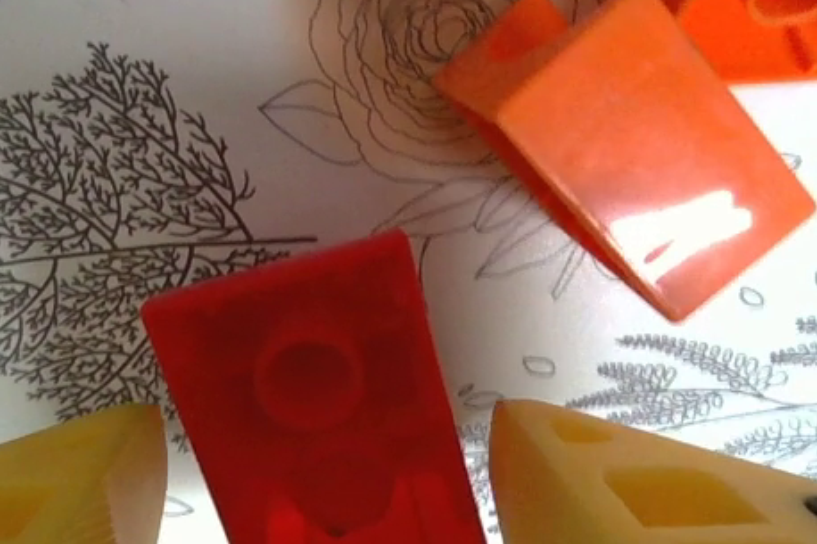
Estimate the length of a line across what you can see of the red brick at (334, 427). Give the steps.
Actual size ≈ 3.1 cm
Opposite edges: (200, 464), (446, 398)
Size in pixels = √((446 − 200)² + (464 − 398)²) = 255 px
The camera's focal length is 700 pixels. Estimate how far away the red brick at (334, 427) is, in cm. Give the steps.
Distance = focal length × actual size / size in pixels = 700 × 3.1 / 255 = 8.5 cm
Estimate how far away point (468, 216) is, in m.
0.102
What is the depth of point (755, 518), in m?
0.061
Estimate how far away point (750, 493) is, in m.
0.064
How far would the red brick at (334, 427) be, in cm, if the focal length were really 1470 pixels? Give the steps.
Distance = focal length × actual size / size in pixels = 1470 × 3.1 / 255 = 17.9 cm
